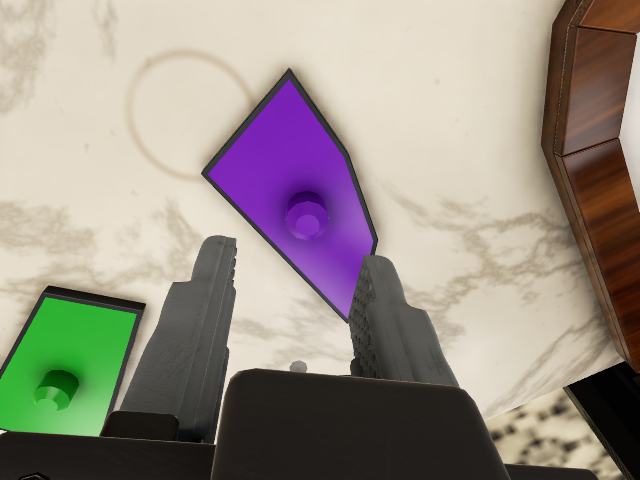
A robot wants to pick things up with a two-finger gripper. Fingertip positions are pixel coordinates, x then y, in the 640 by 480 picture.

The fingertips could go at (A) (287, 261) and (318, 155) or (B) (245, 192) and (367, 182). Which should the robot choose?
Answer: A

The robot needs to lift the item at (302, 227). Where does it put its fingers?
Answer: [[266, 215], [348, 209]]

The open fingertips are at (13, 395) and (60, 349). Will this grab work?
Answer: No

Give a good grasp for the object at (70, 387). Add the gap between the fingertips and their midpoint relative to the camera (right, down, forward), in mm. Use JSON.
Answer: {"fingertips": [[8, 359], [107, 408]], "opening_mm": 67, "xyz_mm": [-164, 92, 284]}

